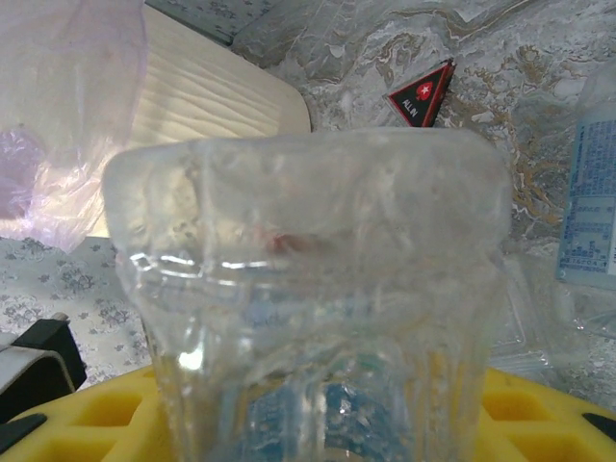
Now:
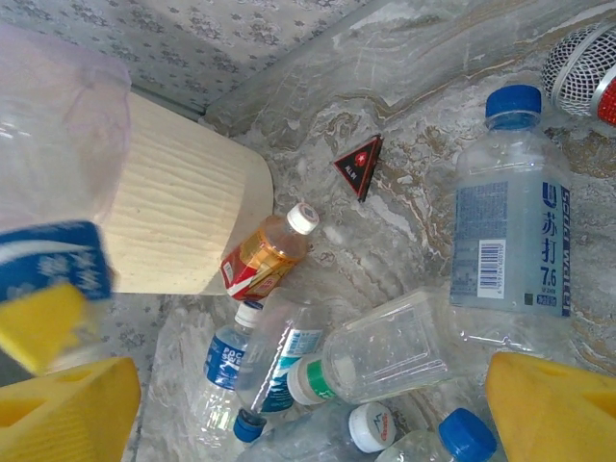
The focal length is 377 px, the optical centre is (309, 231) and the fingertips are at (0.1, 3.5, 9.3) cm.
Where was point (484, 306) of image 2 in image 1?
[613, 287]
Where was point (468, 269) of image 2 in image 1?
[594, 235]
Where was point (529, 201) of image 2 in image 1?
out of view
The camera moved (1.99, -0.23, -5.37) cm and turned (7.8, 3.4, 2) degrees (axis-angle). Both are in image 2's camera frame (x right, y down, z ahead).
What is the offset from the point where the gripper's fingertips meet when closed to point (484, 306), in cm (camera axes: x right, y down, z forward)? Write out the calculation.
Same point in image 1: (613, 287)
Lens distortion: small
Without the rotation = (613, 287) rotated by (-7.8, -3.4, -2) degrees = (588, 327)
Disparity in x = 588 - 484 = 104 px
Pixels from centre = 588 - 309 = 279 px
Depth = (focal length · move right - pixels from centre · move ahead) / disparity = (377 · 1.99 - 279 · (-5.37)) / 104 = (750.23 - (-1498.23)) / 104 = 2248.46 / 104 = 21.6 cm
Right of the camera = (x - centre x) · depth / focal length = (484 - 309) · 21.6 / 377 = 10.0 cm
Down from the camera = (y - centre y) · depth / focal length = (306 - 231) · 21.6 / 377 = 4.3 cm
From the fingertips = (right, down, depth) - fingertips = (10.0, 4.3, 21.6) - (0.1, 3.5, 9.3) = (9.9, 0.8, 12.3) cm
Between the fingers? no
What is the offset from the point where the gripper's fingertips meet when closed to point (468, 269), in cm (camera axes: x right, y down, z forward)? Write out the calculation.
Same point in image 1: (594, 235)
Lens distortion: small
Without the rotation = (594, 235) rotated by (-7.8, -3.4, -2) degrees = (563, 276)
Disparity in x = 563 - 468 = 95 px
Pixels from centre = 563 - 309 = 254 px
Depth = (focal length · move right - pixels from centre · move ahead) / disparity = (377 · 1.99 - 254 · (-5.37)) / 95 = (750.23 - (-1363.98)) / 95 = 2114.21 / 95 = 22.3 cm
Right of the camera = (x - centre x) · depth / focal length = (468 - 309) · 22.3 / 377 = 9.4 cm
Down from the camera = (y - centre y) · depth / focal length = (269 - 231) · 22.3 / 377 = 2.2 cm
From the fingertips = (right, down, depth) - fingertips = (9.4, 2.2, 22.3) - (0.1, 3.5, 9.3) = (9.3, -1.3, 13.0) cm
Between the fingers? no
